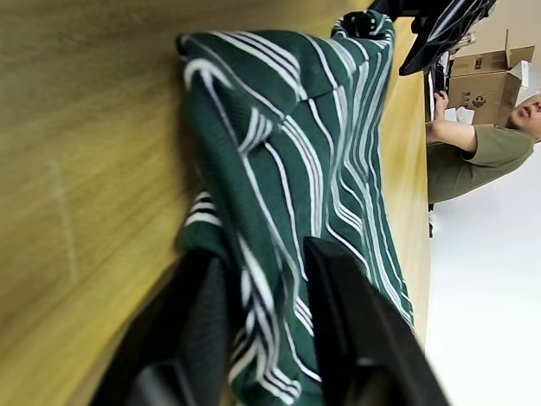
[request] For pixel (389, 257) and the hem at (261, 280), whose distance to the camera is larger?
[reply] pixel (389, 257)
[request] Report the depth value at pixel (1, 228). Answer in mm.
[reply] 51 millimeters
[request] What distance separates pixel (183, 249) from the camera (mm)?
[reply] 78 millimeters
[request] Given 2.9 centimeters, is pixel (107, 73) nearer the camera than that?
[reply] no
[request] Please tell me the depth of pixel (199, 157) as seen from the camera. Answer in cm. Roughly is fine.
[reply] 8 centimeters
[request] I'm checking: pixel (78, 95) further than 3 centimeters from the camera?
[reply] yes
